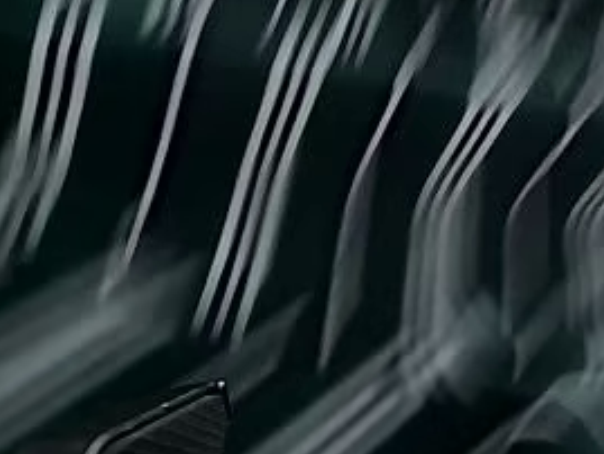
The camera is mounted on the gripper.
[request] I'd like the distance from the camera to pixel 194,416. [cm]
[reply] It's about 9.3 centimeters away.
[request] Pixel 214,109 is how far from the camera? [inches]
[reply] Estimated at 6.0 inches.
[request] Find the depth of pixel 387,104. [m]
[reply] Around 0.162 meters.
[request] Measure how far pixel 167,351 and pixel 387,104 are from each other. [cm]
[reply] My estimate is 7.5 centimeters.
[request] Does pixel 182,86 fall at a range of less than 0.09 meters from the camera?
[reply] no
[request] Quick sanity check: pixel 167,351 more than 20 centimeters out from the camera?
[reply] no
